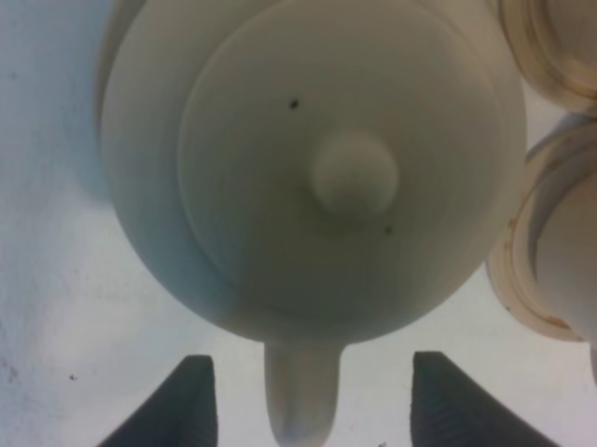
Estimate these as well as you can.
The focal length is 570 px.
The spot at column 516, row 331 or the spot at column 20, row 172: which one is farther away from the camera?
Farther: the spot at column 516, row 331

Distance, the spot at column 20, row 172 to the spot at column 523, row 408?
Best guess: 17.8 cm.

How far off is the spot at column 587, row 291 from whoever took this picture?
It's roughly 15.7 cm from the lens.

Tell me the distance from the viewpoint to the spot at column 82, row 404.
17.7 cm.

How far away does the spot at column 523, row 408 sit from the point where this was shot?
Depth: 19.9 cm.

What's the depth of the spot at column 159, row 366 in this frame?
I'd estimate 17.7 cm.

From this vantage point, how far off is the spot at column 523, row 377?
Depth: 19.5 cm.

